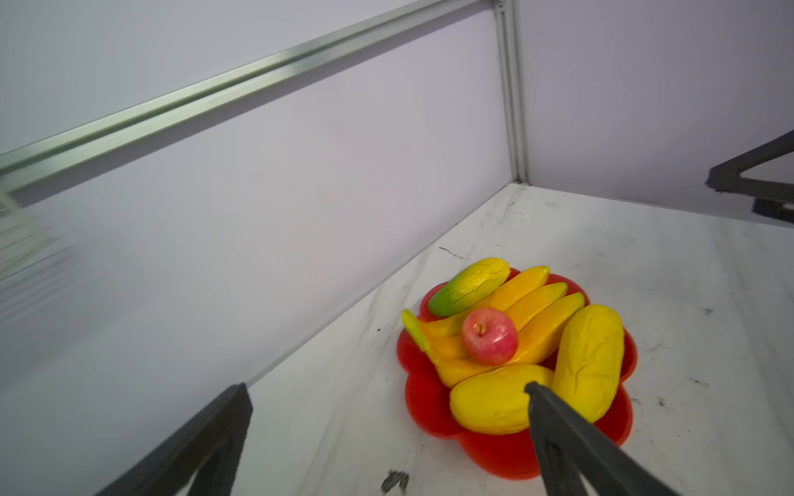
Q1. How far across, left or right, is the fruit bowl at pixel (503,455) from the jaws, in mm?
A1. Right 105 millimeters.

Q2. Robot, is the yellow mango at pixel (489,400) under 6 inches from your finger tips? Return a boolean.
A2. False

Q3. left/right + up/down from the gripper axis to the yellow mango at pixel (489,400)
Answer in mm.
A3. Right 101 millimeters and down 167 millimeters.

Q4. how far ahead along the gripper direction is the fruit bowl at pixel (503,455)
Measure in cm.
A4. Approximately 8.5 centimeters.

